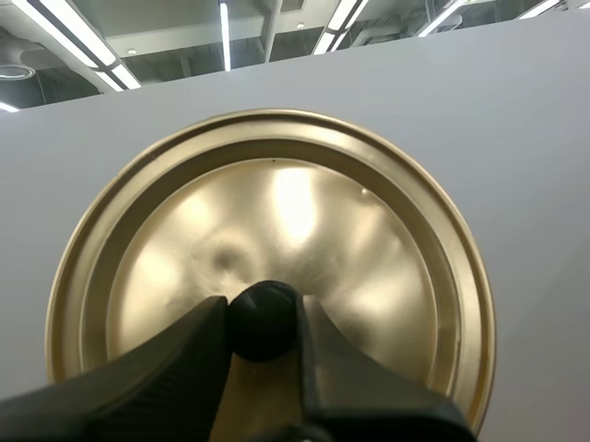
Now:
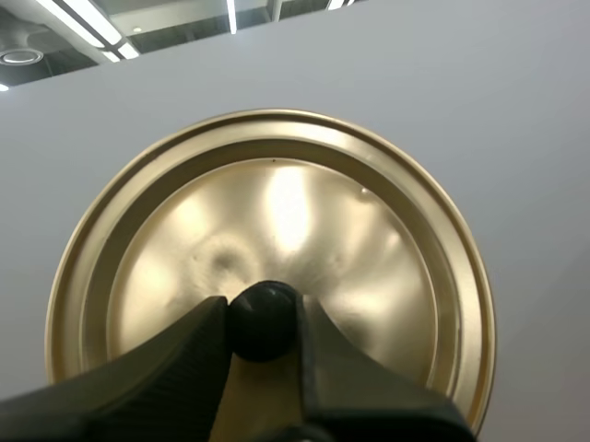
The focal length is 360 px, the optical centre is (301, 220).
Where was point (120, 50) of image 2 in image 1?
[114, 71]
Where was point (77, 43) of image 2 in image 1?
[71, 62]
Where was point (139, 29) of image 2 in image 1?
[134, 51]
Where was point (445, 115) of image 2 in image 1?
[425, 154]
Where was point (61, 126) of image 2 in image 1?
[55, 149]
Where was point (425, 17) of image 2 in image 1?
[407, 64]
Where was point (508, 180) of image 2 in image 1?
[483, 216]
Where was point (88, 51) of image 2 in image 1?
[82, 70]
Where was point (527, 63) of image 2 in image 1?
[500, 110]
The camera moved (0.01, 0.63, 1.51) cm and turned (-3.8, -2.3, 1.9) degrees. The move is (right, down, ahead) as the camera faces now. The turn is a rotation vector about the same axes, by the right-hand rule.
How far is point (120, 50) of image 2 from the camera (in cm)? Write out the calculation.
Same point in image 1: (114, 71)
Lens distortion: small
Without the rotation = (114, 71) rotated by (3.8, 2.3, -1.9) degrees = (122, 52)
Shift in x = 122 - 120 = 2 px, too small to triangulate
Estimated depth ≈ 209.5 cm
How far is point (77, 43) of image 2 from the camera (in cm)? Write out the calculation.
Same point in image 1: (71, 62)
Lens distortion: small
Without the rotation = (71, 62) rotated by (3.8, 2.3, -1.9) degrees = (79, 45)
Shift in x = 79 - 77 = 2 px, too small to triangulate
Estimated depth ≈ 206.5 cm
